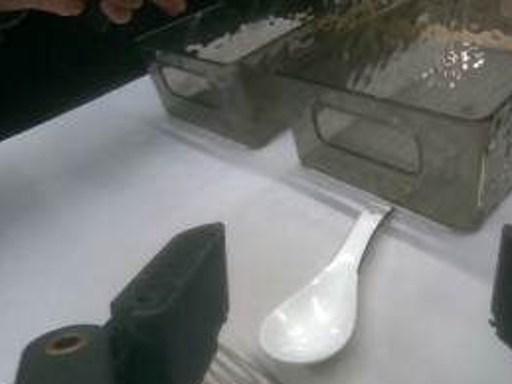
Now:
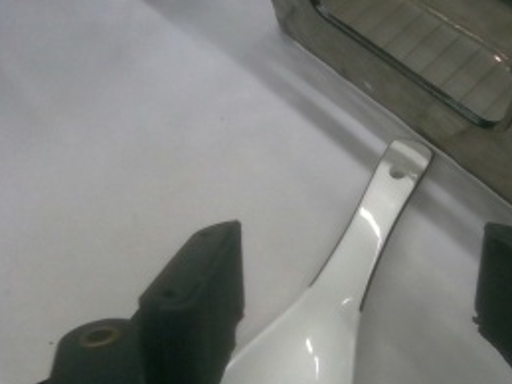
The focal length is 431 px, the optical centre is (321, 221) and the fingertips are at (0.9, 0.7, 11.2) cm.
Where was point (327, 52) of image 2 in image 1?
[327, 166]
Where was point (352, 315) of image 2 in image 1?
[353, 276]
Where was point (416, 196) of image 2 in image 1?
[386, 227]
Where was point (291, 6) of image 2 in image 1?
[308, 145]
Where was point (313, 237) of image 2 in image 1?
[326, 253]
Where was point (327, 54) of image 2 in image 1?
[327, 167]
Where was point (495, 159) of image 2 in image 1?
[424, 196]
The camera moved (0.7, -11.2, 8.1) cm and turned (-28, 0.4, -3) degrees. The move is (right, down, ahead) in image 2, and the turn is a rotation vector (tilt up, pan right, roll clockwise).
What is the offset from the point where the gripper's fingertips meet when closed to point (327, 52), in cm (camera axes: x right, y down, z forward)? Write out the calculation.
Match in image 1: (327, 166)
Lens distortion: small
With the camera's turn undone = (327, 166) rotated by (28, -0.4, 3) degrees = (335, -83)
Shift in y = -83 - 52 = -135 px
Pixels from centre = -83 - 221 = -304 px
Depth = (focal length * move down - pixels from centre * move ahead) / shift = (431 * (-11.2) - (-304) * 8.1) / (-135) = (-4827.2 - (-2462.4)) / (-135) = -2364.8 / (-135) = 17.5 cm
Right of the camera = (x - centre x) * depth / focal length = (327 - 321) * 17.5 / 431 = 0.2 cm
Down from the camera = (y - centre y) * depth / focal length = (52 - 221) * 17.5 / 431 = -6.9 cm
Offset = (right, down, depth) - fingertips = (0.2, -6.9, 17.5) - (0.9, 0.7, 11.2) = (-0.7, -7.6, 6.3) cm
Would closing now pinch that exact spot? no
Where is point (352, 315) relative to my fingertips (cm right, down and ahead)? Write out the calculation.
Match in image 1: (353, 276)
Lens distortion: small
With the camera's turn undone = (353, 276) rotated by (28, -0.4, 3) degrees = (354, 60)
Shift in y = 60 - 315 = -255 px
Pixels from centre = 60 - 221 = -161 px
Depth = (focal length * move down - pixels from centre * move ahead) / shift = (431 * (-11.2) - (-161) * 8.1) / (-255) = (-4827.2 - (-1304.1)) / (-255) = -3523.1 / (-255) = 13.8 cm
Right of the camera = (x - centre x) * depth / focal length = (352 - 321) * 13.8 / 431 = 1.0 cm
Down from the camera = (y - centre y) * depth / focal length = (315 - 221) * 13.8 / 431 = 3.0 cm
Offset = (right, down, depth) - fingertips = (1.0, 3.0, 13.8) - (0.9, 0.7, 11.2) = (0.1, 2.3, 2.6) cm
Would closing now pinch that exact spot? no
